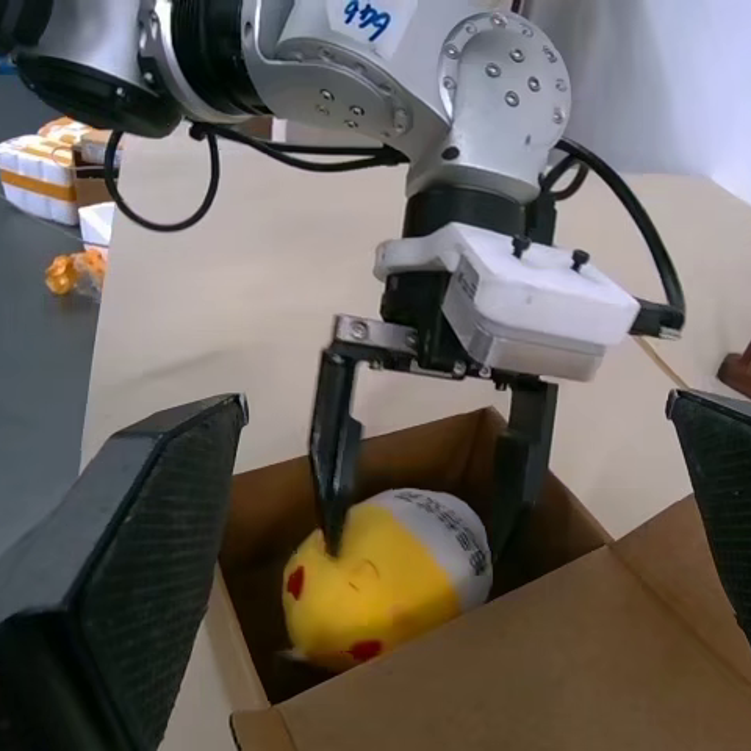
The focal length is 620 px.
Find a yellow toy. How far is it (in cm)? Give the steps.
Location: (409, 570)
Opposite edges: (287, 620), (481, 523)
Size in pixels = √((481 − 287)² + (620 − 523)²) = 217 px
Physical size ≈ 8.0 cm
Depth = focal length × physical size ÷ size in pixels = 620 × 8.0 ÷ 217 = 22.9 cm
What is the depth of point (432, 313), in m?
0.213
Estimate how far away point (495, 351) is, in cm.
16.5
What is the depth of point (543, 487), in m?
0.262
